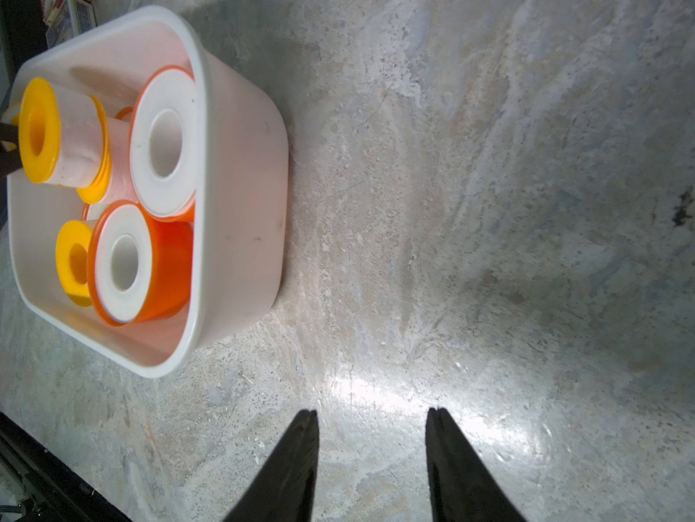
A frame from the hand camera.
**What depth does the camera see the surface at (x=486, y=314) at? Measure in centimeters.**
Approximately 13 centimeters.

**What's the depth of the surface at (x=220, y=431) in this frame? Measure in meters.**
Approximately 0.23 meters.

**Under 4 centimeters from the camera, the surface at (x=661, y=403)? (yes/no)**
No.

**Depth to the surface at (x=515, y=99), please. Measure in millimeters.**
Approximately 117 millimeters.

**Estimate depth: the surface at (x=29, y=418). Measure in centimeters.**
Approximately 45 centimeters.

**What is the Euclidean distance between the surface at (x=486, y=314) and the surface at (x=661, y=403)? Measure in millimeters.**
Approximately 64 millimeters.

